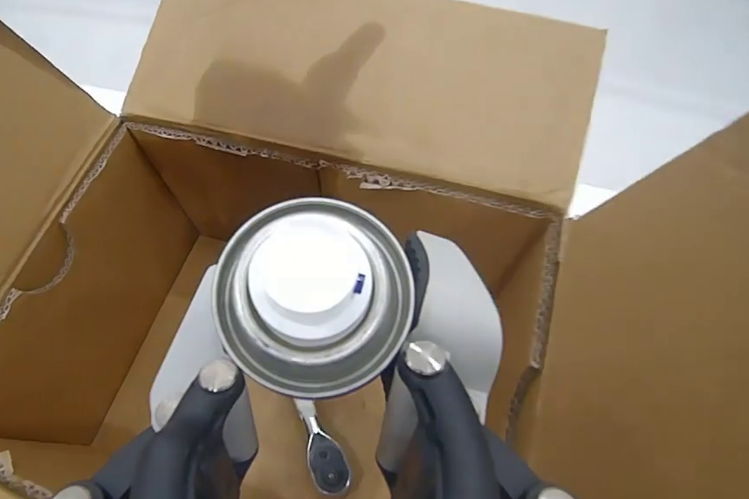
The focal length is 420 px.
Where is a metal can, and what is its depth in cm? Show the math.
Location: (313, 283)
Edge pixels: (212, 298), (413, 298)
Size in pixels = 413 − 212 = 201 px
Real size ≈ 4.4 cm
Distance from the camera = focal length × real size ÷ size in pixels = 420 × 4.4 ÷ 201 = 9.2 cm
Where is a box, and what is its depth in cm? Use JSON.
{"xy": [3, 250], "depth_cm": 24.0}
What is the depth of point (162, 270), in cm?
38.8
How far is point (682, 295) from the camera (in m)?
0.152
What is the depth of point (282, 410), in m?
0.348
